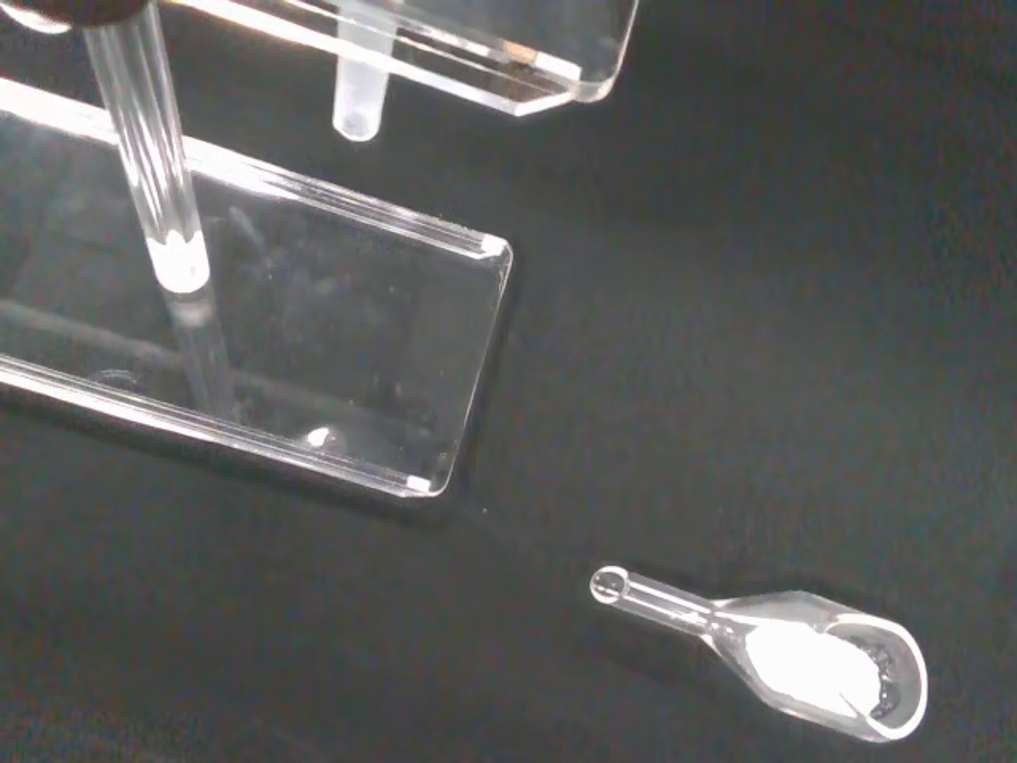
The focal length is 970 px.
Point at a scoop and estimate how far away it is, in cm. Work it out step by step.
Location: (788, 657)
Edge pixels: (590, 581), (927, 698)
Apparent size = sqrt((927 - 590)^2 + (698 - 581)^2) = 357 px
Actual size: about 10.9 cm
Distance = focal length * actual size / apparent size = 970 * 10.9 / 357 = 29.6 cm
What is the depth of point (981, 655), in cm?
31.6
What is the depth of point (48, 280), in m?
0.300
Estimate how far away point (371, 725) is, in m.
0.272
